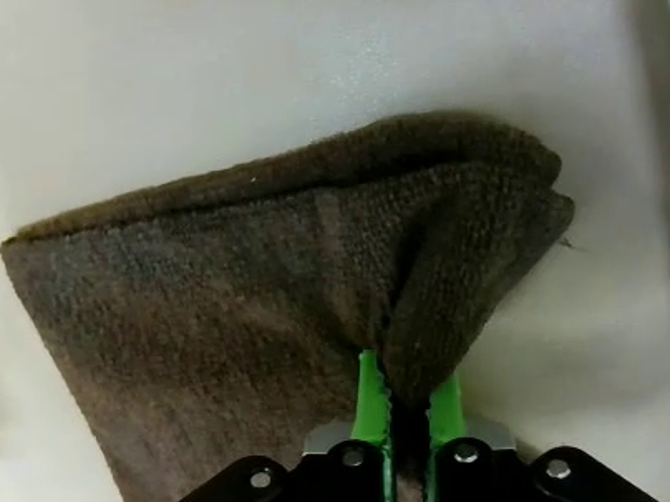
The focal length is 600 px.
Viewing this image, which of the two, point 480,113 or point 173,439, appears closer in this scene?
point 480,113

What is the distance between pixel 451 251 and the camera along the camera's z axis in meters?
0.13

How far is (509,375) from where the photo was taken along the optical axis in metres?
0.16

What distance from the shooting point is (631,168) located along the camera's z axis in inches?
5.12

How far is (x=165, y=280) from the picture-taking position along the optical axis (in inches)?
6.19

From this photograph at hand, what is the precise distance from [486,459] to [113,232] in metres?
0.11

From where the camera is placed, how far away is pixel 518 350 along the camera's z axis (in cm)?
15.3

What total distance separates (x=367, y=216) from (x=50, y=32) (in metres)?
0.10

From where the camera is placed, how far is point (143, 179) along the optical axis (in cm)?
15.3

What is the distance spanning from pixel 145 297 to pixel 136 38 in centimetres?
7.0

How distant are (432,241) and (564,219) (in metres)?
0.03

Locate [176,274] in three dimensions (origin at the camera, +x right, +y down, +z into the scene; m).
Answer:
(-0.042, 0.006, 0.156)

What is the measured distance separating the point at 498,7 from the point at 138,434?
0.16 meters

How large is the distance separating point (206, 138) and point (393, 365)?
0.07 metres

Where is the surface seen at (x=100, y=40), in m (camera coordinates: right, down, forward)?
(-0.060, -0.054, 0.140)

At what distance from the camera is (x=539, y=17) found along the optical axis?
0.12m

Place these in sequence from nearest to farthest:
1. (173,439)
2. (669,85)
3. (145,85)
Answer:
(669,85), (145,85), (173,439)

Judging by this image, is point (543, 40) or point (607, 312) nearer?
point (543, 40)

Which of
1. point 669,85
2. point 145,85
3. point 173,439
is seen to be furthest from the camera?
point 173,439

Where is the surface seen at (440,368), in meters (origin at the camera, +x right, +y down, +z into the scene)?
(0.024, 0.026, 0.133)

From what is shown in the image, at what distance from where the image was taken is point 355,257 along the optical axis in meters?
0.14

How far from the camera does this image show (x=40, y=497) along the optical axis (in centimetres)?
22.1
